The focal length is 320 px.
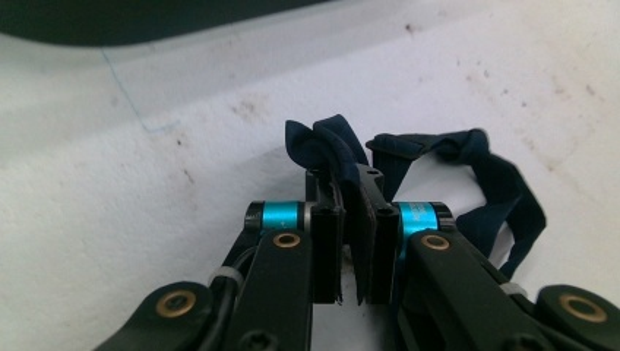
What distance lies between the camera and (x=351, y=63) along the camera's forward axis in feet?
0.592

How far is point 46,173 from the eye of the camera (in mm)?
115

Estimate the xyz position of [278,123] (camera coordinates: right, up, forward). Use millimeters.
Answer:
(-15, 25, 151)

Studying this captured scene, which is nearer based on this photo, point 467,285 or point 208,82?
point 467,285

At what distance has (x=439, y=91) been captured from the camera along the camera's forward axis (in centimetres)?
19.0

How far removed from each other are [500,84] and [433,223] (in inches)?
6.87

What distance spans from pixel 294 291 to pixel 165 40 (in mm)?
147

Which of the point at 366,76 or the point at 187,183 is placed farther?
the point at 366,76

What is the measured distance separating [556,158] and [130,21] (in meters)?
0.242

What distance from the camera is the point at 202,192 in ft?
0.418

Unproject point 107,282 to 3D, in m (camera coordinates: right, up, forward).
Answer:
(-0.068, -0.036, 0.106)

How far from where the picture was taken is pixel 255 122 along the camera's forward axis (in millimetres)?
148

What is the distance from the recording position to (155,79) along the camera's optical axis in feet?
0.471

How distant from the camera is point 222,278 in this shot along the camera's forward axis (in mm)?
66

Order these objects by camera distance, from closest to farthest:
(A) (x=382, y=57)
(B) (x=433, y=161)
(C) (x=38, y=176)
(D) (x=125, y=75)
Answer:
(C) (x=38, y=176)
(D) (x=125, y=75)
(B) (x=433, y=161)
(A) (x=382, y=57)

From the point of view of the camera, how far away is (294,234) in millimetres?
74

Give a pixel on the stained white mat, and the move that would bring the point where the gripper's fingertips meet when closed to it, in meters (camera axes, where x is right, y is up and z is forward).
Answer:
(146, 204), offset (-0.072, -0.003, 0.006)

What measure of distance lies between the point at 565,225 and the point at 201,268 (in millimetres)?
186
